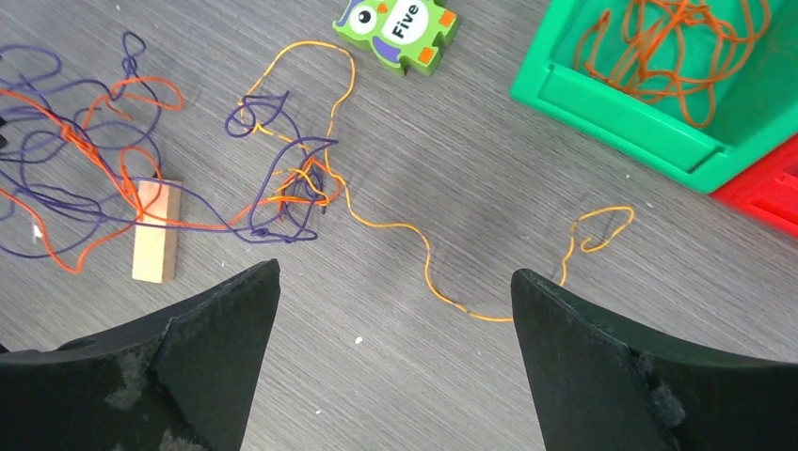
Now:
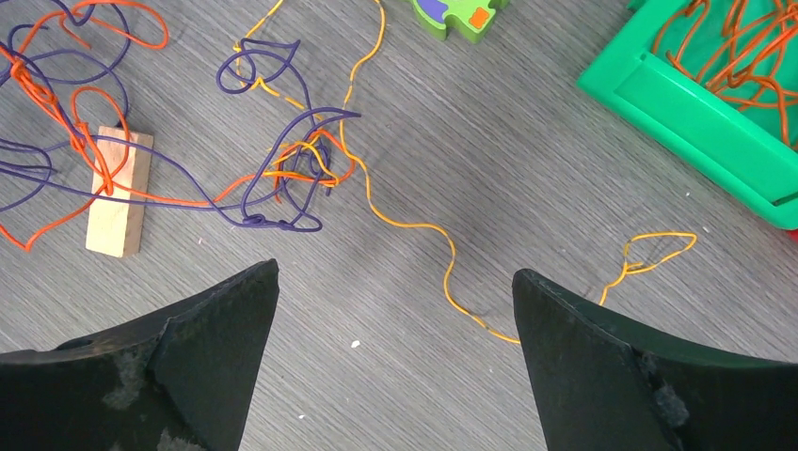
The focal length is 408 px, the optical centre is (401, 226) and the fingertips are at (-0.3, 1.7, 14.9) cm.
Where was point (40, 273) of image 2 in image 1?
[97, 305]
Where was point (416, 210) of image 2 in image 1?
[396, 217]
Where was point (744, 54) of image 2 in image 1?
[649, 55]
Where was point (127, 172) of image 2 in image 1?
[161, 206]
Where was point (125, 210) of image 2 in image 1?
[161, 242]
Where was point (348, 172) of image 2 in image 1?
[337, 191]
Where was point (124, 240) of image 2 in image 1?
[162, 267]
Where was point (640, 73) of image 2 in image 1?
[553, 80]
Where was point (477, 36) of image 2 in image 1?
[428, 69]
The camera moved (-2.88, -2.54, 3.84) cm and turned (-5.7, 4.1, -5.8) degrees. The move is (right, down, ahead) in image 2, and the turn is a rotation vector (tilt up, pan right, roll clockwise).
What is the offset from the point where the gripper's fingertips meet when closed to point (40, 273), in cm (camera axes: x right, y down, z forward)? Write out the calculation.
In image 1: (97, 305)
Lens distortion: small
Without the rotation = (97, 305) rotated by (5.7, -4.1, 5.8) degrees = (48, 233)
Disparity in y = 233 − 273 = -40 px
Pixels from centre = 233 − 226 = 7 px
Depth = (focal length × move down − pixels from centre × move ahead) / disparity = (408 × (-2.54) − 7 × 3.84) / (-40) = (-1036.32 − 26.88) / (-40) = -1063.2 / (-40) = 26.6 cm
Right of the camera ≈ -23.8 cm
Down from the camera ≈ 3.1 cm
From the fingertips = (right, down, depth) − fingertips = (-23.8, 3.1, 26.6) − (-0.3, 1.7, 14.9) = (-23.5, 1.4, 11.7) cm
Between the fingers? no
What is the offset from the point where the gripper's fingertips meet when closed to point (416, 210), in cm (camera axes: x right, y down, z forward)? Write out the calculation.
In image 1: (396, 217)
Lens distortion: small
Without the rotation = (396, 217) rotated by (5.7, -4.1, 5.8) degrees = (370, 174)
Disparity in x = 370 − 416 = -46 px
Pixels from centre = 370 − 401 = -31 px
Depth = (focal length × move right − pixels from centre × move ahead) / disparity = (408 × (-2.88) − (-31) × 3.84) / (-46) = (-1175.04 − (-119.04)) / (-46) = -1056 / (-46) = 23.0 cm
Right of the camera = (x − centre x) × depth / focal length = (416 − 401) × 23.0 / 408 = 0.8 cm
Down from the camera = (y − centre y) × depth / focal length = (210 − 226) × 23.0 / 408 = -0.9 cm
From the fingertips = (right, down, depth) − fingertips = (0.8, -0.9, 23.0) − (-0.3, 1.7, 14.9) = (1.1, -2.6, 8.1) cm
Between the fingers? no
